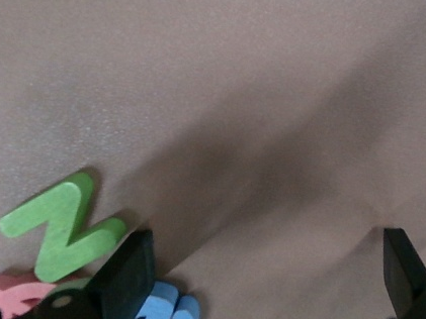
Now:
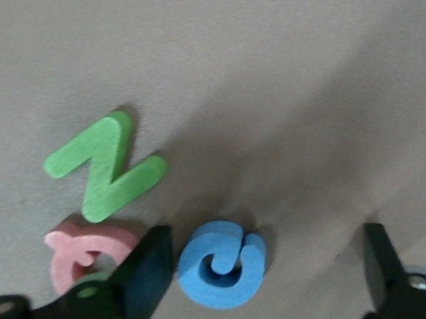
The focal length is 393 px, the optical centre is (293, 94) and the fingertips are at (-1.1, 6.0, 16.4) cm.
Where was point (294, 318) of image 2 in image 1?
out of view
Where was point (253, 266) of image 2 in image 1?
out of view
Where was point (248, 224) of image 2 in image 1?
[183, 288]
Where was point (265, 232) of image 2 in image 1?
[200, 296]
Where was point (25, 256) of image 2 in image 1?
out of view
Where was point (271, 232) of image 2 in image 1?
[205, 296]
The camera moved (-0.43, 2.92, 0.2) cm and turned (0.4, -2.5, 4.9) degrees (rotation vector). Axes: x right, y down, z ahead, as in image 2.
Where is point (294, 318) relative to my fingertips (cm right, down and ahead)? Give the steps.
Match in image 1: out of view, so can't triangulate
Depth by eye ≈ 15.3 cm
Right of the camera = (x − centre x) × depth ÷ focal length = (294 − 293) × 15.3 ÷ 393 = 0.0 cm
Down from the camera = (y − centre y) × depth ÷ focal length = (318 − 94) × 15.3 ÷ 393 = 8.7 cm
From the fingertips = (right, down, depth) − fingertips = (0.0, 8.7, 15.3) − (-1.1, 6.0, 16.4) = (1.1, 2.7, -1.1) cm
Would closing now pinch that exact spot? no
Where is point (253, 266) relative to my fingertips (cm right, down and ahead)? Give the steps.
Match in image 1: out of view, so can't triangulate
Depth by eye ≈ 13.8 cm
Right of the camera = (x − centre x) × depth ÷ focal length = (253 − 293) × 13.8 ÷ 393 = -1.4 cm
Down from the camera = (y − centre y) × depth ÷ focal length = (266 − 94) × 13.8 ÷ 393 = 6.0 cm
From the fingertips = (right, down, depth) − fingertips = (-1.4, 6.0, 13.8) − (-1.1, 6.0, 16.4) = (-0.3, 0.0, -2.6) cm
Would closing now pinch that exact spot? maybe
